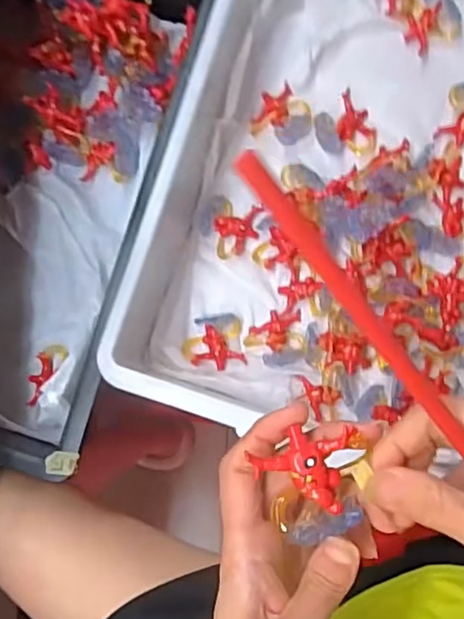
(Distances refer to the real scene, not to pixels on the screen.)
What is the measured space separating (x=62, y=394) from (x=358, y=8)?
45.5 cm

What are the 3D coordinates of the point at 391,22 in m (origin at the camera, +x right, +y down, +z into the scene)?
(0.157, -0.269, 0.647)

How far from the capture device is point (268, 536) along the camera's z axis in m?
0.262

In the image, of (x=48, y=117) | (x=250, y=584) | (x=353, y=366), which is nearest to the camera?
(x=250, y=584)

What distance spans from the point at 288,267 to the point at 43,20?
32.2 cm

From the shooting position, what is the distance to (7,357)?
2.046ft

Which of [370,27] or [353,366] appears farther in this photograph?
[370,27]

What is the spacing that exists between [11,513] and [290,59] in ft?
1.592

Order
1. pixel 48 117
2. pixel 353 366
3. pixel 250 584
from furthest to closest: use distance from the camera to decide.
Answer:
pixel 48 117 > pixel 353 366 > pixel 250 584

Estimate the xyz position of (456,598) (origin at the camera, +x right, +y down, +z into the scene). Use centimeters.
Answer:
(14.0, 18.1, 36.2)

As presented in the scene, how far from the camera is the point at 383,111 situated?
2.090 feet

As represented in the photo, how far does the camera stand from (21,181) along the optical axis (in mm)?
649

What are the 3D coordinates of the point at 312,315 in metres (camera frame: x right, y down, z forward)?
(0.076, 0.008, 0.597)

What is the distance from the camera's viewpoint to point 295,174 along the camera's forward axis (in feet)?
2.029

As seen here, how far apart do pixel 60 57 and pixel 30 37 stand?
46 mm

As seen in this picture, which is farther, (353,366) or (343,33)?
(343,33)

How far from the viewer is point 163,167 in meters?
0.534

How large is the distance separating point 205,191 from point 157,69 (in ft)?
0.388

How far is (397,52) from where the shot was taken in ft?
2.108

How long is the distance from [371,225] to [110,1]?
11.58 inches

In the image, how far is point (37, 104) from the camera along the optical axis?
0.636m

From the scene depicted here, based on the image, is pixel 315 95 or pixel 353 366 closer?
pixel 353 366

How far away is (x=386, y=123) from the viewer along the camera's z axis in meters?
0.634
